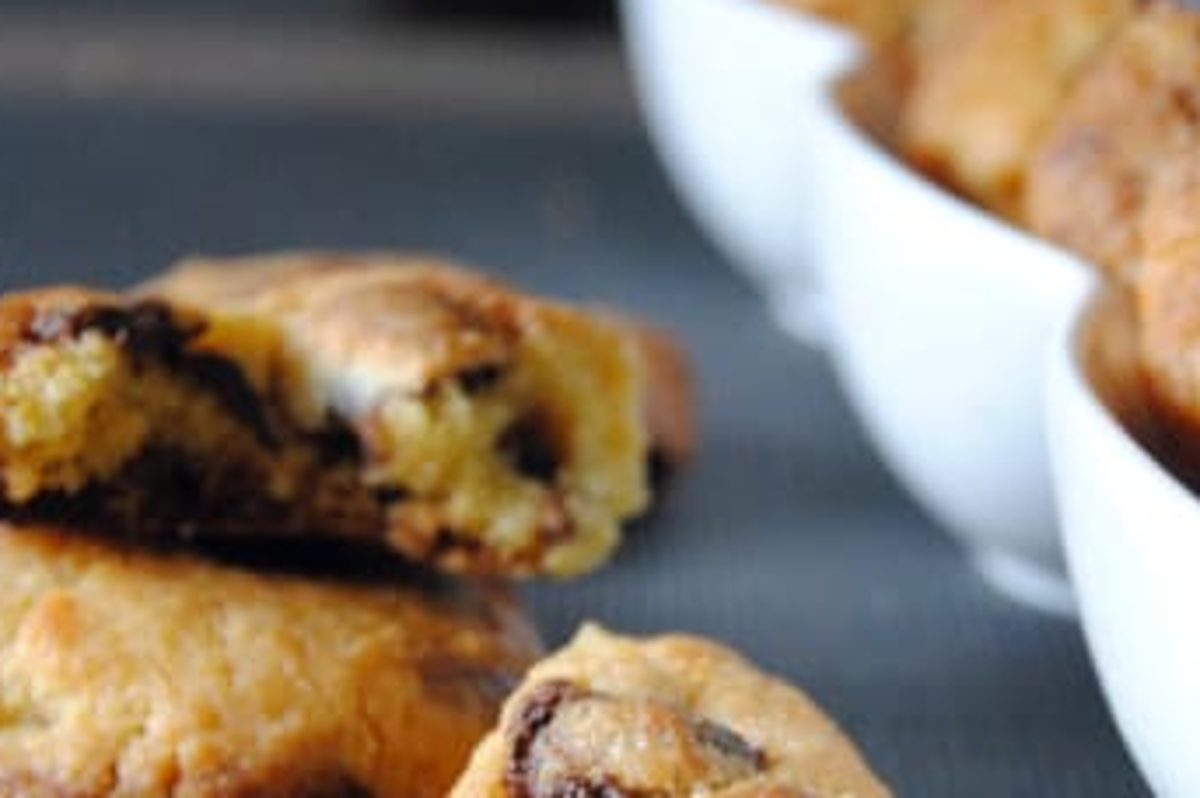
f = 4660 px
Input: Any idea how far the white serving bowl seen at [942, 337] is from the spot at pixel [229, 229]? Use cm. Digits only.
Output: 16.9
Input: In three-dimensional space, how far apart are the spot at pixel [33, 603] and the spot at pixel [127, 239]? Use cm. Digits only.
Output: 17.7
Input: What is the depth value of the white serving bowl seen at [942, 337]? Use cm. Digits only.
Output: 44.6
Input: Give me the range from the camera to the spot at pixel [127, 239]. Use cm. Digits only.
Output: 57.9
